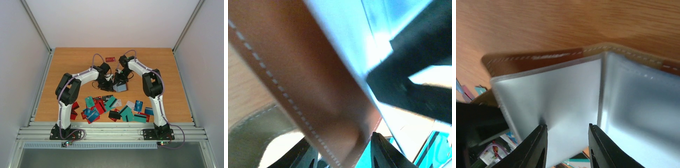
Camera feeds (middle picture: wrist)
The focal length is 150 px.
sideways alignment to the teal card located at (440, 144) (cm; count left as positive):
-14.5
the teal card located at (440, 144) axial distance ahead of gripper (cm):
9.3
